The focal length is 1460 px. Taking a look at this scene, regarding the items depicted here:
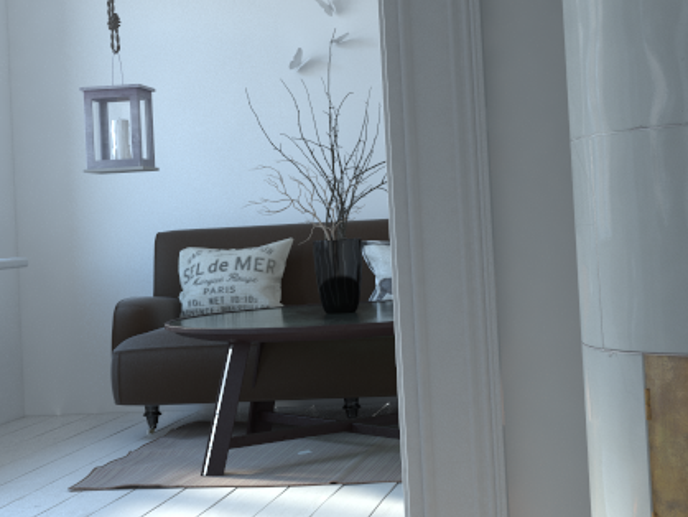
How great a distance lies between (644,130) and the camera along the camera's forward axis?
6.62 feet

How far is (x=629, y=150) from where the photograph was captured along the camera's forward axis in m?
2.04

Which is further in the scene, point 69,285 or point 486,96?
point 69,285

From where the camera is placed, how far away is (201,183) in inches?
269

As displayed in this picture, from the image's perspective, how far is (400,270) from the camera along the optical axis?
259 cm

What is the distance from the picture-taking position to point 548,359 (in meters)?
2.59

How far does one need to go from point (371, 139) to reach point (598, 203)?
4572 millimetres

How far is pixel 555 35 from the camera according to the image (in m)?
2.57

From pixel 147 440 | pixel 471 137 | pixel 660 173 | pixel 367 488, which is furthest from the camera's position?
pixel 147 440

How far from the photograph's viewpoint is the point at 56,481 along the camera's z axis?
202 inches

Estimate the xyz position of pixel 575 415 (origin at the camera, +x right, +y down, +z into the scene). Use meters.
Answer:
(0.41, 0.28, 2.59)

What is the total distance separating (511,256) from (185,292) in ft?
12.8

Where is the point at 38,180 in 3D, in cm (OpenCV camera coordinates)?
(-144, -37, 698)

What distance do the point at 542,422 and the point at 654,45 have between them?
85 cm

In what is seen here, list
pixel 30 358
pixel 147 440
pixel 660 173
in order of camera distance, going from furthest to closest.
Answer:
pixel 30 358 > pixel 147 440 > pixel 660 173

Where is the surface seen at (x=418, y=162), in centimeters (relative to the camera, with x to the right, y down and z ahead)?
(13, -17, 257)

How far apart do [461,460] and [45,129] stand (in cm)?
477

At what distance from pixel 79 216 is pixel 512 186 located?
4.61 meters

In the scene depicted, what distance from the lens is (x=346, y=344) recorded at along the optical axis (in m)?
5.73

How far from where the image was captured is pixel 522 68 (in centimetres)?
258

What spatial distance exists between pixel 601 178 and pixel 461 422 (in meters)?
0.64

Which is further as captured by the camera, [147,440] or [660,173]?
[147,440]

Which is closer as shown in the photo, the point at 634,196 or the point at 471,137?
the point at 634,196
